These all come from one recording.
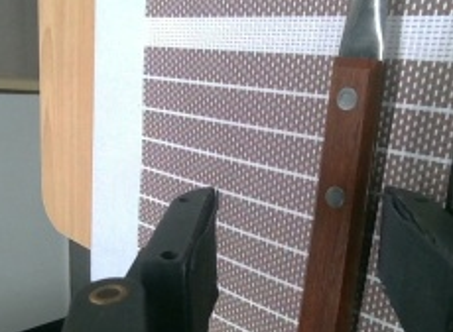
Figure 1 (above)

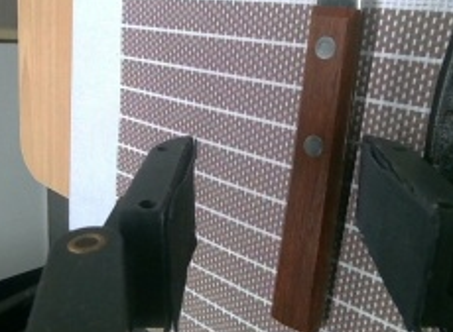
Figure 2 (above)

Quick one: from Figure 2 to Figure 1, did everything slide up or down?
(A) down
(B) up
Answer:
(A) down
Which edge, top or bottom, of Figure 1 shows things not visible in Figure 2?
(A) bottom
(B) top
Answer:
(B) top
